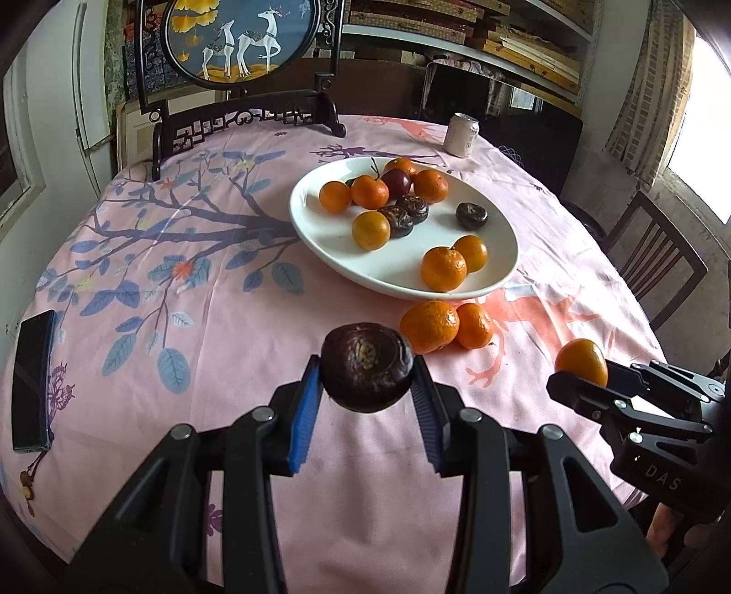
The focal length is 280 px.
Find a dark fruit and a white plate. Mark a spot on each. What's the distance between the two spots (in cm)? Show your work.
Dark fruit: pixel (366, 362), depth ≈ 11.1 cm
White plate: pixel (389, 271), depth ≈ 25.7 cm
Gap across the image ≈ 5.1 cm
Depth gap = 25.7 - 11.1 = 14.6 cm
Straight-line distance = √(gap across the image² + depth gap²) = √(5.1² + 14.6²) = 15.5 cm
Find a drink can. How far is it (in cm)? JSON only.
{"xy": [463, 130], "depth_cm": 48.0}
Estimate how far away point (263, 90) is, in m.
0.927
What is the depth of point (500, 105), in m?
0.989
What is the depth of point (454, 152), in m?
0.520
